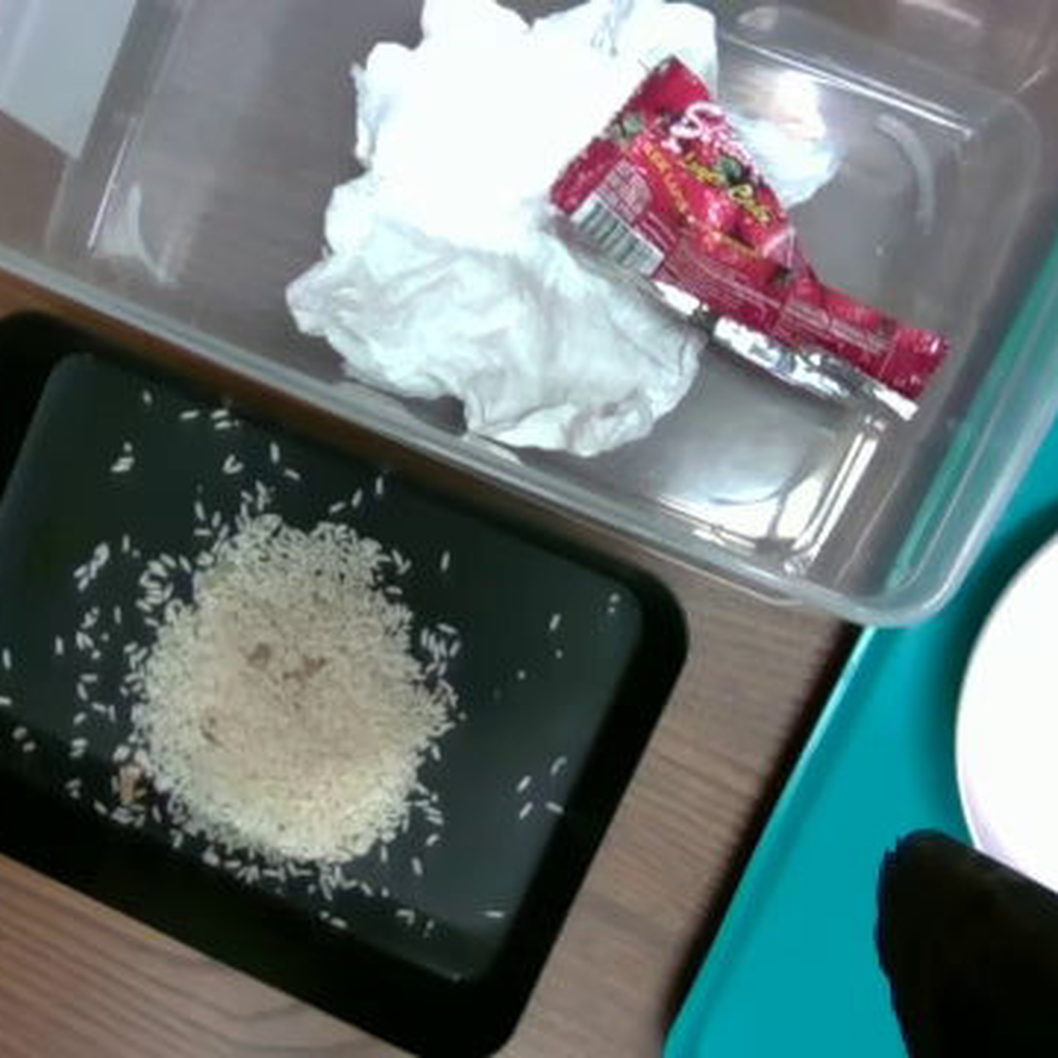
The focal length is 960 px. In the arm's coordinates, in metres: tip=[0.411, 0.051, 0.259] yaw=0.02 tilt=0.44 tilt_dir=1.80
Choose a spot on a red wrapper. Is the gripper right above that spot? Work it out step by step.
Red wrapper: at (665, 195)
Going straight down, the gripper lands at: (495, 607)
Offset right in the image ≈ 0.056 m
Offset up in the image ≈ 0.141 m
Image right, in the arm's axes = (cos(yaw), sin(yaw)) = (cos(0.02), sin(0.02)) = (1.000, 0.020)
Image up, in the arm's axes = (-sin(yaw), cos(yaw)) = (-0.020, 1.000)
Move = offset right · image right + offset up · image up = 0.056 · (1.000, 0.020) + 0.141 · (-0.020, 1.000) = (0.053, 0.142) m
New position = tip + move = (0.411, 0.051) + (0.053, 0.142) = (0.464, 0.193) m
Distance to move = √(0.053² + 0.142²) = 0.152 m
Lined up (within 0.02 m)? 0.152 ≥ 0.02, so no
